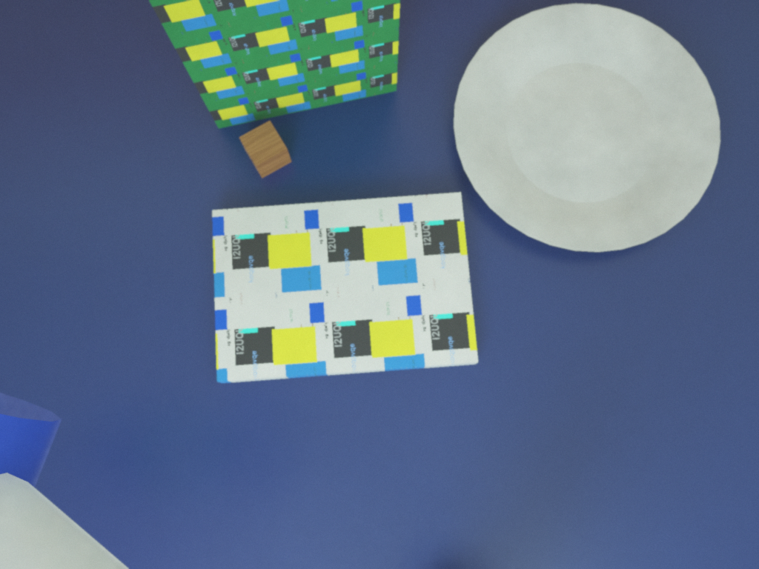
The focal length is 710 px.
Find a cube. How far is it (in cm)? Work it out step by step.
Location: (265, 149)
Edges: (254, 129), (277, 169)
Apparent size = √((277 - 254)² + (169 - 129)²) = 46 px
Actual size ≈ 4.5 cm
Depth = focal length × actual size / apparent size = 710 × 4.5 / 46 = 69.5 cm
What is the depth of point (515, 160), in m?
0.725
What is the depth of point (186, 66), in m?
0.611
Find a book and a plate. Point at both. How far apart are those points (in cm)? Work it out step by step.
Book: at (342, 288), depth ≈ 68.2 cm
Plate: at (587, 127), depth ≈ 73.2 cm
Difference in the image plane ≈ 29.9 cm
Depth difference = 73.2 - 68.2 = 5.0 cm
Distance = √(difference in the image plane² + depth difference²) = √(29.9² + 5.0²) = 30.3 cm
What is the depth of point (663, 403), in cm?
67.9
